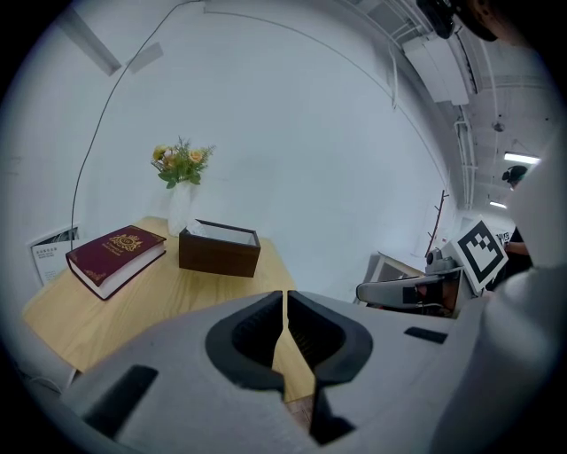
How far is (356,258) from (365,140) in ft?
2.747

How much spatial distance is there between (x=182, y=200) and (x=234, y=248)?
261 mm

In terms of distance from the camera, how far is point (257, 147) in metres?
0.548

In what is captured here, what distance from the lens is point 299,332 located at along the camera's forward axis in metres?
0.082

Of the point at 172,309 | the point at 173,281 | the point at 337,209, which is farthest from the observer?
the point at 337,209

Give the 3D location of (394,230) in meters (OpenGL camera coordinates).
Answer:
(1.011, -0.038, -1.016)

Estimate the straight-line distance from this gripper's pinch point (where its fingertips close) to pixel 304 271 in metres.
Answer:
0.737

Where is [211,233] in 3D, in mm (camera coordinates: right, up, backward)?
(-226, -24, -387)

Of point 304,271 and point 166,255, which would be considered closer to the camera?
point 166,255

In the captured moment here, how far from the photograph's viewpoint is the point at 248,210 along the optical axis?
0.607 m

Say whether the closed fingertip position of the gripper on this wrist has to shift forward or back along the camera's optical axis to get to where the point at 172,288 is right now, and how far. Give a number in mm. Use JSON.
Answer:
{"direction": "forward", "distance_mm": 108}

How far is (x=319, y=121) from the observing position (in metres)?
0.595

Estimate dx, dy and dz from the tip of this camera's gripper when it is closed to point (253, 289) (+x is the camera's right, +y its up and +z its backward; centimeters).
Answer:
(-8.3, -10.5, -20.1)

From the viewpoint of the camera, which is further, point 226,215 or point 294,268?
point 294,268

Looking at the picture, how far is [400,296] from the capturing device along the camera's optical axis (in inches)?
4.34

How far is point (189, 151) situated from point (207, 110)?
32.7cm

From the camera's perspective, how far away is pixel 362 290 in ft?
0.496

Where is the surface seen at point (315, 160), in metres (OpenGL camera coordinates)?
(0.167, 0.339, -0.646)

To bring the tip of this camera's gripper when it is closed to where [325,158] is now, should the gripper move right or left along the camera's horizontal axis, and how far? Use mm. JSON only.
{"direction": "right", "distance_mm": 217}

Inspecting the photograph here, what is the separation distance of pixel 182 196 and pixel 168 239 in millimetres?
155

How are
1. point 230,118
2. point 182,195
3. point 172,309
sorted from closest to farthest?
point 172,309
point 182,195
point 230,118

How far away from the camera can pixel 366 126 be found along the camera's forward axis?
687 millimetres

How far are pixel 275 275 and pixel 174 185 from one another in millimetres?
430

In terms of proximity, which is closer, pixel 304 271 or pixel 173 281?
pixel 173 281

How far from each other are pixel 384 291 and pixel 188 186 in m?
0.550

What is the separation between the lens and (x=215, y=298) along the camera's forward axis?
0.246 metres

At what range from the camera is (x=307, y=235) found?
2.425 ft
